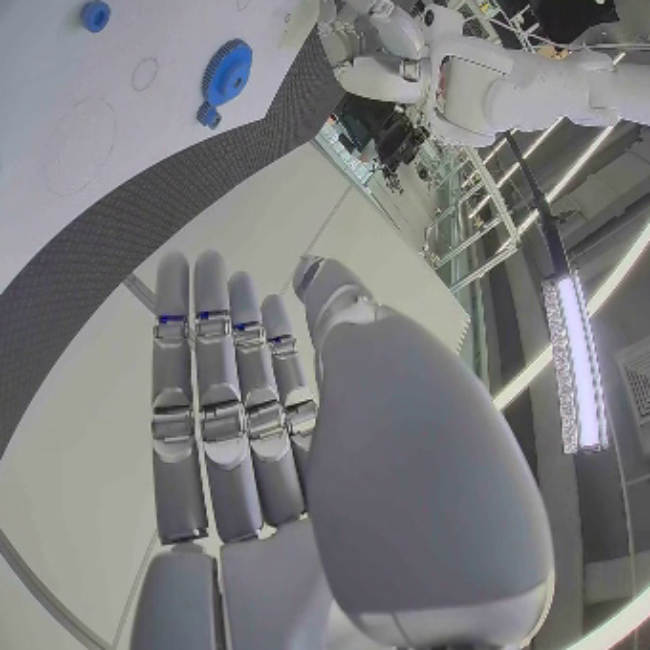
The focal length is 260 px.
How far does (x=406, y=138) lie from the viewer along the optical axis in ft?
5.457

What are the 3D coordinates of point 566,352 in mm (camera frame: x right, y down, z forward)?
(590, 39, 459)

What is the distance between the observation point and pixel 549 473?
5.529 ft

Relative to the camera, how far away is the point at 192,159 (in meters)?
0.271

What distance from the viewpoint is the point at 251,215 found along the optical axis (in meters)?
1.218

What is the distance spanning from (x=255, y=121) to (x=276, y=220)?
36.76 inches

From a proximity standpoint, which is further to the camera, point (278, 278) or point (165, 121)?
point (278, 278)

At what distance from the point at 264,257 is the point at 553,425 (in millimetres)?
2725

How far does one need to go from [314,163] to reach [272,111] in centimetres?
101.2

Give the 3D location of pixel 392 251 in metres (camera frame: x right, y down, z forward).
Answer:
(0.356, -0.319, 1.340)

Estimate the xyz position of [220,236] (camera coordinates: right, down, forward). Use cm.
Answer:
(-50.2, -34.6, 118.4)

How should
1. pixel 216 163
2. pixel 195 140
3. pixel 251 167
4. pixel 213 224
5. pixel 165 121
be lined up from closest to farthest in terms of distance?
pixel 165 121
pixel 195 140
pixel 216 163
pixel 251 167
pixel 213 224

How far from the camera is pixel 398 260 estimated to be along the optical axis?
1.347m

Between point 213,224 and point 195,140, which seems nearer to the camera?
point 195,140

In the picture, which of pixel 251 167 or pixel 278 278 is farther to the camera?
pixel 278 278

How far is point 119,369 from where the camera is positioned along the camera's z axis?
0.924m

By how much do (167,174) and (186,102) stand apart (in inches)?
3.15

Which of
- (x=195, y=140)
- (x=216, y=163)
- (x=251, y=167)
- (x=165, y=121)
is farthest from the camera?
(x=251, y=167)

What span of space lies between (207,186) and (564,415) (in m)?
0.807

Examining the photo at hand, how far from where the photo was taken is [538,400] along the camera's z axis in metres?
2.028

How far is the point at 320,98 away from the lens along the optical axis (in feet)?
1.567

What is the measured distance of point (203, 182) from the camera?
33.8 centimetres

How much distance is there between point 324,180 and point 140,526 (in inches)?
61.66
